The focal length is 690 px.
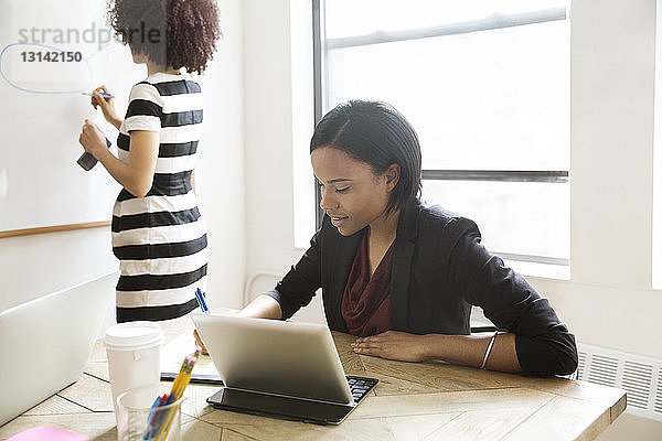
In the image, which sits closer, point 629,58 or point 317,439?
point 317,439

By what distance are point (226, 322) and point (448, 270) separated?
56 centimetres

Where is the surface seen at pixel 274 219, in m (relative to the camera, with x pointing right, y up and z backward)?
(-0.26, 0.00, -3.21)

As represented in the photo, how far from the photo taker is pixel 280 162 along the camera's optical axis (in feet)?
10.3

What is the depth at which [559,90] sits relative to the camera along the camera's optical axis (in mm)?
2523

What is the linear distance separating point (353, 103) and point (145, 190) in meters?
0.73

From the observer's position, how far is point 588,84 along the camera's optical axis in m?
2.17

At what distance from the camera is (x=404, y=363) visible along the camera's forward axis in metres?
1.35

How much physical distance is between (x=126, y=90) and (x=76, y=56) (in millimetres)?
243

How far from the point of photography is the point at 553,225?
2.57 meters

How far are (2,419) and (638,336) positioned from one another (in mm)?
1797

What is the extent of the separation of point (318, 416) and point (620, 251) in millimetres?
1409

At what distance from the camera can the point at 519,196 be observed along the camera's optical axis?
2.68 meters

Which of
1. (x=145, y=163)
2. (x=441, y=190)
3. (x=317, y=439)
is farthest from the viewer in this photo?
(x=441, y=190)

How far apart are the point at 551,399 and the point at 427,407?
0.21m

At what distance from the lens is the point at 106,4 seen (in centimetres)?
249

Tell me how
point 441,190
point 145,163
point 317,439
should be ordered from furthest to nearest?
point 441,190
point 145,163
point 317,439

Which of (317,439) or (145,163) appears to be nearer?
(317,439)

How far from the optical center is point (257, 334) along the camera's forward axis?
43.9 inches

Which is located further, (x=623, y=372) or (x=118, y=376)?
(x=623, y=372)

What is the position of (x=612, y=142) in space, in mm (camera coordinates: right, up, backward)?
(864, 238, -2121)

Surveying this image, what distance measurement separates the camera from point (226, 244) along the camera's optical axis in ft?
10.5

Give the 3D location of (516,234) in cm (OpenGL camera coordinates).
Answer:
(72, -5, -268)
